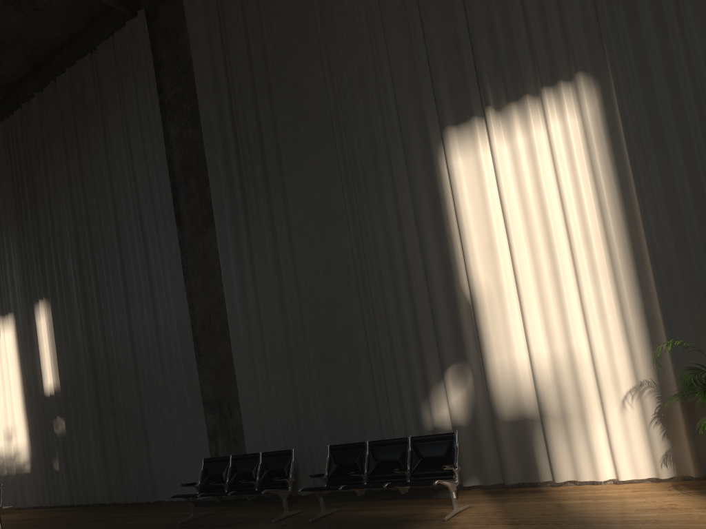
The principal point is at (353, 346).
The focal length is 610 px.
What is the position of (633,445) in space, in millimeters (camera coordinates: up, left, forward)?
(-1034, -2925, 6323)

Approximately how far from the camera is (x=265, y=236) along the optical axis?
9240mm

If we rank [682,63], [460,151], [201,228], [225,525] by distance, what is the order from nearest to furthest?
[682,63]
[460,151]
[225,525]
[201,228]

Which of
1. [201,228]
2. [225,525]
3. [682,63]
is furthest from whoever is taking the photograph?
[201,228]

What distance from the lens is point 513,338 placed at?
23.0 ft

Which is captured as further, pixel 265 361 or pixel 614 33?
pixel 265 361

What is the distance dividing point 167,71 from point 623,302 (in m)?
8.60

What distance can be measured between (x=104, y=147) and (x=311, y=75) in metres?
4.93

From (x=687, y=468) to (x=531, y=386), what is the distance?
1.76m

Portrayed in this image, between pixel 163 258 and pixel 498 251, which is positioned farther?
pixel 163 258

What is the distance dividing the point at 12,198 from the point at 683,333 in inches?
528

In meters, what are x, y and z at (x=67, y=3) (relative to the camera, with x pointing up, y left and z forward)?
(6.34, 5.26, 11.18)

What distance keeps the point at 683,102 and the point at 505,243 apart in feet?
7.23

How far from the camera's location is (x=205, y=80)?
9.84 metres

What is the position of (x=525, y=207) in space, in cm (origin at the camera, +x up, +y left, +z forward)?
(158, -196, 692)

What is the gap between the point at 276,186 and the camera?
907cm

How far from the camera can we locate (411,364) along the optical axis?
25.5 ft

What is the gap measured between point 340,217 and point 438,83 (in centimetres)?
212

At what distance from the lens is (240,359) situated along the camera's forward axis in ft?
31.4

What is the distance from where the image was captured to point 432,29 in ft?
24.5

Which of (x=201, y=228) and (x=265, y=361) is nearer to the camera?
(x=265, y=361)

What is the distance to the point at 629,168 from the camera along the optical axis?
20.5ft

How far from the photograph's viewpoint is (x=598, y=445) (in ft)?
21.4
